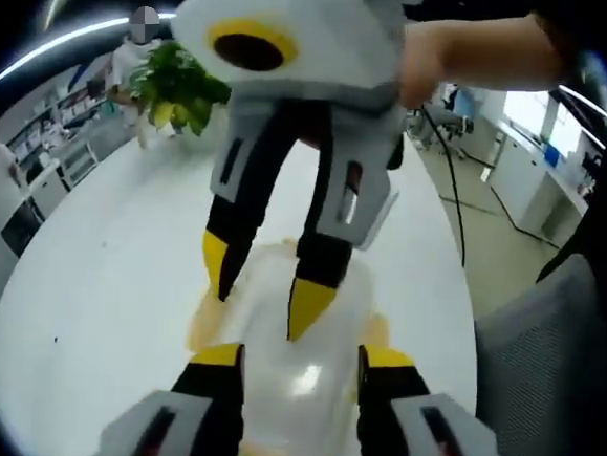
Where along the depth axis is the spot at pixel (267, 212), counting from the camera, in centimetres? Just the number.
34.0
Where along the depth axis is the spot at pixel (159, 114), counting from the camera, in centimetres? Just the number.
35.9
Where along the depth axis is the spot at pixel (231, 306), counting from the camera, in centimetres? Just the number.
22.7
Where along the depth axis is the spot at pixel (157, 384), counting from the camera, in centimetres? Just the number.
15.1
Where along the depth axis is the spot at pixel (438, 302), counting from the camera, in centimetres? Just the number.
22.7
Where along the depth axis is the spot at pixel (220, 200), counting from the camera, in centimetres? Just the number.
11.8
